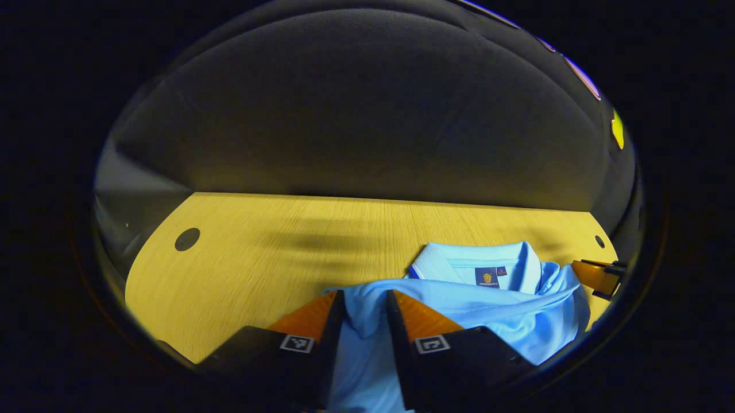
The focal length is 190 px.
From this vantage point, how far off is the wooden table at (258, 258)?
approximately 6.3 in
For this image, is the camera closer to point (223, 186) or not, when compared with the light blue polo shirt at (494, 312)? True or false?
false
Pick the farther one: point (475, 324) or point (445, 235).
point (445, 235)
